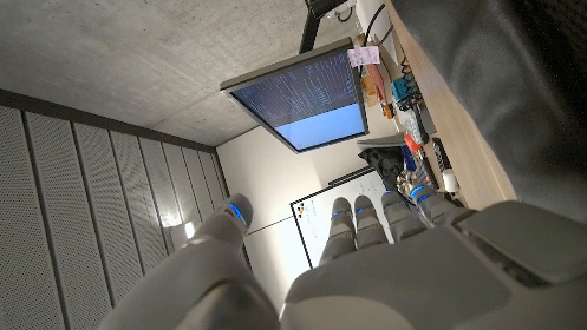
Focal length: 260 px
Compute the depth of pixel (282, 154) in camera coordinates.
It's 2.474 meters away.
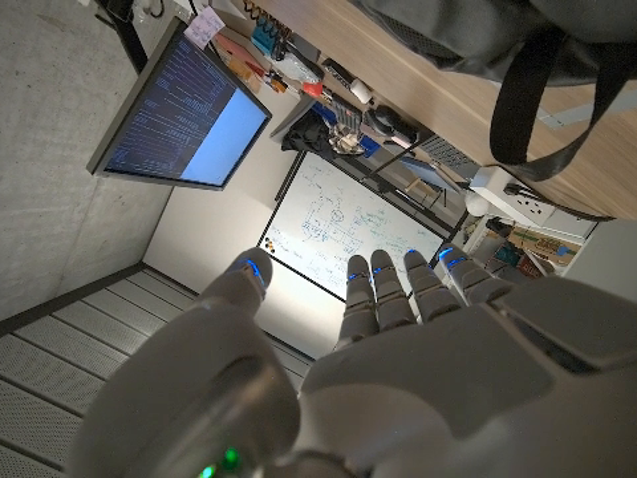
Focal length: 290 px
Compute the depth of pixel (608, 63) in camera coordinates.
It's 0.138 meters away.
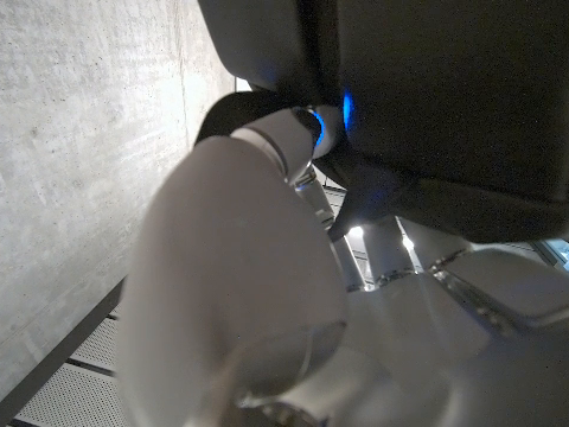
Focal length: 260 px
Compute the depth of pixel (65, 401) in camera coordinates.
It's 0.925 meters away.
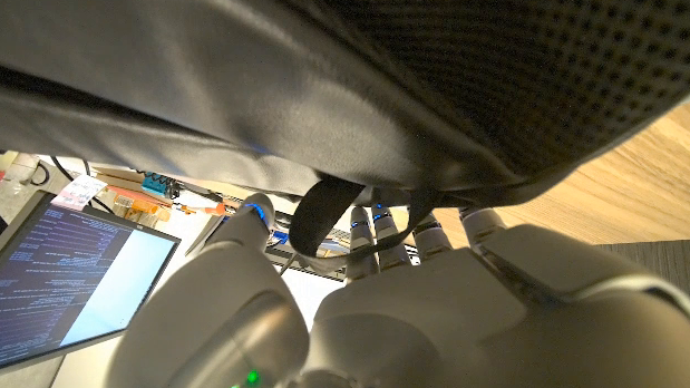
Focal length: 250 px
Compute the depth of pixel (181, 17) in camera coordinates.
It's 0.064 meters away.
